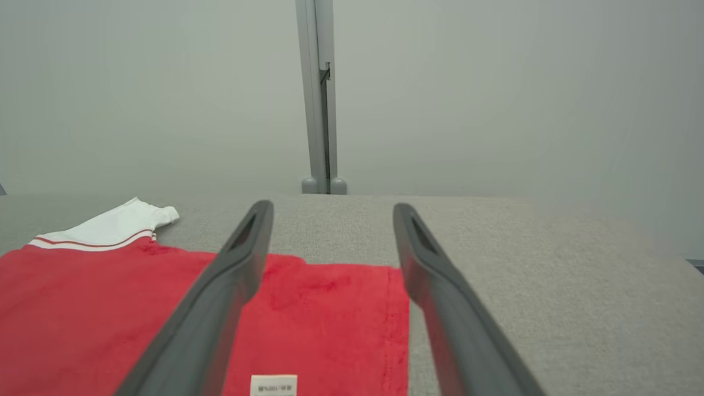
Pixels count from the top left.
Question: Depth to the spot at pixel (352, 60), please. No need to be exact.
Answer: 59 cm

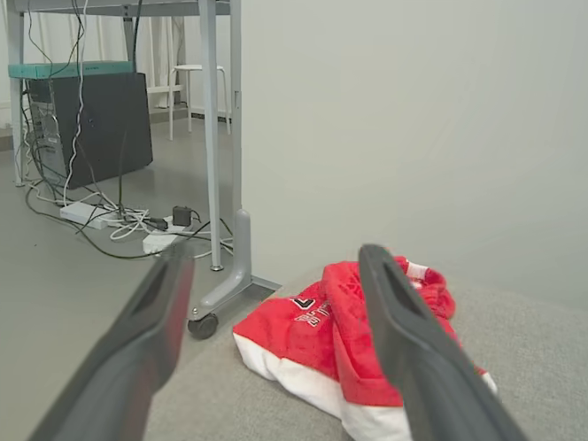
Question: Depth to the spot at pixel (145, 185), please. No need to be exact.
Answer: 193 cm

